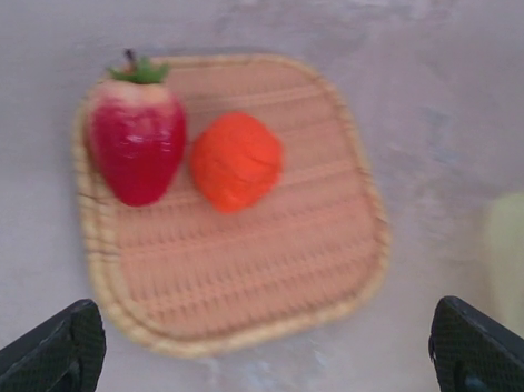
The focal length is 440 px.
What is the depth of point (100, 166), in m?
0.25
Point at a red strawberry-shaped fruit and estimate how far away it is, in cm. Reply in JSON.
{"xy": [136, 138], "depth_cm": 24.0}
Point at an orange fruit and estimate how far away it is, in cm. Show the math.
Location: (235, 159)
Edge pixels: (201, 193), (270, 130)
Size in the image = √((270 − 201)² + (193 − 130)²) = 93 px
True size ≈ 5.8 cm
Depth = focal length × true size / size in the image = 440 × 5.8 / 93 = 27.4 cm
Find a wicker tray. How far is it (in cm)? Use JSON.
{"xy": [244, 273], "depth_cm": 27.5}
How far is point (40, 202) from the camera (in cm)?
26.8
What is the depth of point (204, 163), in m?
0.26
